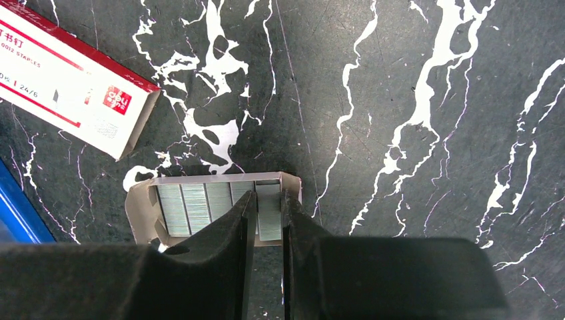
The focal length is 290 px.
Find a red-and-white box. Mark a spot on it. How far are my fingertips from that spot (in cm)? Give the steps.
Where the fingertips would meet: at (267, 197), depth ≈ 14.9 cm
Red-and-white box: at (63, 81), depth ≈ 11.9 cm
Forward = object depth - fingertip depth = 11.9 - 14.9 = -3.0 cm
Right of the fingertips ≈ -8.3 cm
Down from the fingertips ≈ -5.1 cm
Distance = sqrt(forward^2 + right^2 + down^2) = sqrt((-3.0)^2 + (-8.3)^2 + (-5.1)^2) = 10.2 cm
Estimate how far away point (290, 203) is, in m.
0.121
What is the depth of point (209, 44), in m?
0.127
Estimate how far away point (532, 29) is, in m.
0.124
